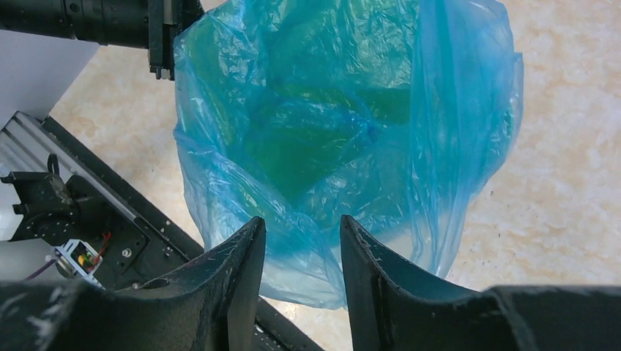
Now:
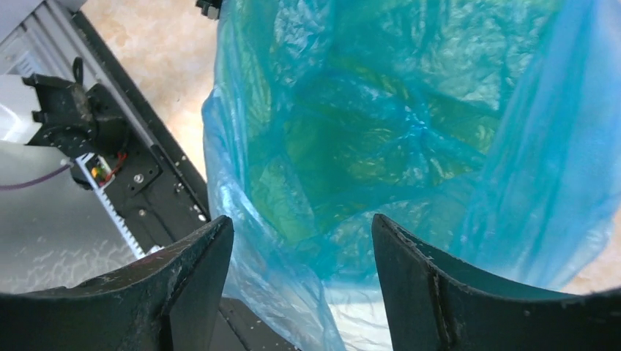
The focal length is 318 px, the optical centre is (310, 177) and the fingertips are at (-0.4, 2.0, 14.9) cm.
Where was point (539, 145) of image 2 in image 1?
[439, 85]
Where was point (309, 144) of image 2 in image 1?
[276, 161]
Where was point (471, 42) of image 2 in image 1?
[378, 41]
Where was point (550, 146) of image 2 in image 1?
[446, 85]
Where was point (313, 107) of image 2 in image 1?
[271, 131]
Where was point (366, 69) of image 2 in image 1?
[309, 93]
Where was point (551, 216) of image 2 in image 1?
[464, 139]
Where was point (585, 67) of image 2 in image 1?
[448, 23]
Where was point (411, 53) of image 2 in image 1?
[338, 64]
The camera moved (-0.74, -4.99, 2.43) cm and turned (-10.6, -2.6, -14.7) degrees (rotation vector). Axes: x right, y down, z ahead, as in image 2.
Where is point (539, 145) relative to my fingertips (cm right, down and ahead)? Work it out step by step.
Same point in image 1: (439, 85)
Lens distortion: small
Corrected for the turn = (439, 85) rotated by (10.6, 2.6, 14.7) degrees = (494, 57)
Parallax in y = 57 - 145 = -88 px
Pixels from centre = 57 - 177 = -120 px
Depth = (focal length × move down - pixels from centre × move ahead) / parallax = (318 × (-4.99) - (-120) × 2.43) / (-88) = (-1586.82 - (-291.6)) / (-88) = -1295.22 / (-88) = 14.7 cm
Right of the camera = (x - centre x) × depth / focal length = (539 - 310) × 14.7 / 318 = 10.6 cm
Down from the camera = (y - centre y) × depth / focal length = (145 - 177) × 14.7 / 318 = -1.5 cm
Offset = (right, down, depth) - fingertips = (10.6, -1.5, 14.7) - (-0.4, 2.0, 14.9) = (11.0, -3.5, -0.2) cm
Between the fingers? no
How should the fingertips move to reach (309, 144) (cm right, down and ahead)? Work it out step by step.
Same point in image 1: (276, 161)
Lens distortion: small
Corrected for the turn = (276, 161) rotated by (10.6, 2.6, 14.7) degrees = (303, 95)
Parallax in y = 95 - 144 = -49 px
Pixels from centre = 95 - 177 = -82 px
Depth = (focal length × move down - pixels from centre × move ahead) / parallax = (318 × (-4.99) - (-82) × 2.43) / (-49) = (-1586.82 - (-199.26)) / (-49) = -1387.56 / (-49) = 28.3 cm
Right of the camera = (x - centre x) × depth / focal length = (309 - 310) × 28.3 / 318 = -0.1 cm
Down from the camera = (y - centre y) × depth / focal length = (144 - 177) × 28.3 / 318 = -2.9 cm
Offset = (right, down, depth) - fingertips = (-0.1, -2.9, 28.3) - (-0.4, 2.0, 14.9) = (0.3, -4.9, 13.4) cm
Between the fingers? no
